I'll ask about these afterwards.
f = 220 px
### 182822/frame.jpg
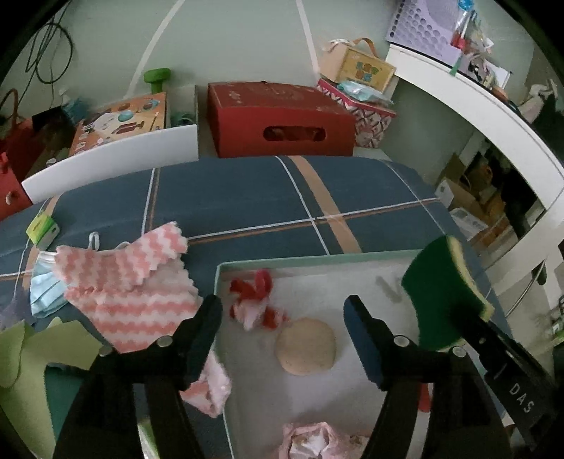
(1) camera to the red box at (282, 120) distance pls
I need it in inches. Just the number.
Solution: 15.5
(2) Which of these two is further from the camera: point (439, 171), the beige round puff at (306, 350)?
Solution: point (439, 171)
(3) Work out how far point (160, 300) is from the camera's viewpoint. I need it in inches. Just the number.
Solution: 6.1
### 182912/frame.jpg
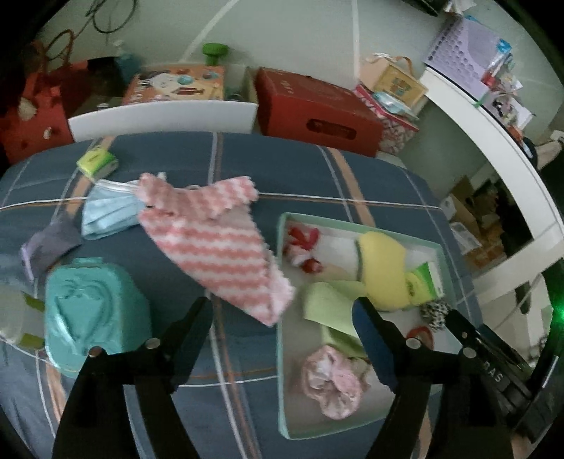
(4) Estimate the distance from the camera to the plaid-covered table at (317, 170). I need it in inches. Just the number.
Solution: 13.8
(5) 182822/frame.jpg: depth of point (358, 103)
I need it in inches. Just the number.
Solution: 18.2
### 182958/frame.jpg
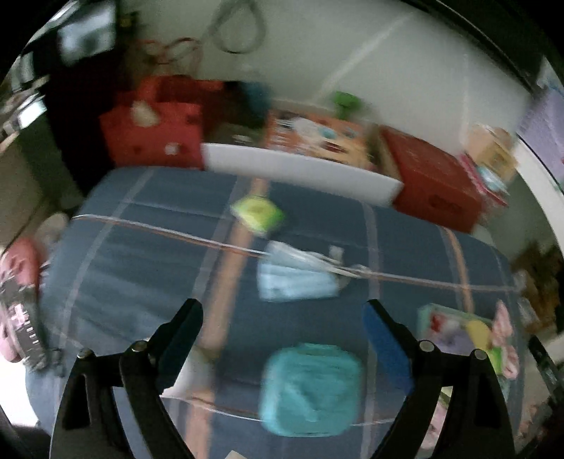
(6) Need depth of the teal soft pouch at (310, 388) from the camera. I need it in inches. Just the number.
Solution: 5.7
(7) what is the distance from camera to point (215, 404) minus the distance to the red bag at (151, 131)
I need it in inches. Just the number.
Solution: -7.0
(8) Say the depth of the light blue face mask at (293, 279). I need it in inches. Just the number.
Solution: 10.3
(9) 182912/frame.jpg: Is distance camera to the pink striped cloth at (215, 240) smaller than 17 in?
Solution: yes
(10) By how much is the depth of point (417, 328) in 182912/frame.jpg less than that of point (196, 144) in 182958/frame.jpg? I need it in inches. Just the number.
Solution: 6.0
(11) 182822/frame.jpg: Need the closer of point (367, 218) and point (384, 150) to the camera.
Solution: point (367, 218)
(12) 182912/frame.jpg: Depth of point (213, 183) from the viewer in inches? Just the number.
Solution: 10.7
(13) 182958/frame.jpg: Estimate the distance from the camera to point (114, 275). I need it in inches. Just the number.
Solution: 9.6
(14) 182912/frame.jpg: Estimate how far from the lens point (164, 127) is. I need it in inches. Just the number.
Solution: 12.7
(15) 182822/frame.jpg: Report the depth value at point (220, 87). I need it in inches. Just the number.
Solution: 16.6
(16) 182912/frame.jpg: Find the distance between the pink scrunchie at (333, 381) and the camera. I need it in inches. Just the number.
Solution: 6.7
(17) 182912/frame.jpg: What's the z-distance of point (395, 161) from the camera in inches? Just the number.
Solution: 25.6
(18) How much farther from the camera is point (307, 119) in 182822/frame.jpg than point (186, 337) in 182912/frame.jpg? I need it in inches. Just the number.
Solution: 13.2
